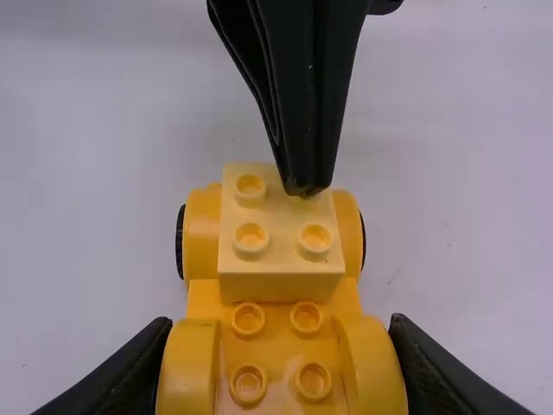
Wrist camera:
**Question:** how should the end effector move to reach the pale yellow brick at (281,284), relative to itself
**Answer:** Right: 0 millimeters, up: 16 millimeters, forward: 3 millimeters.

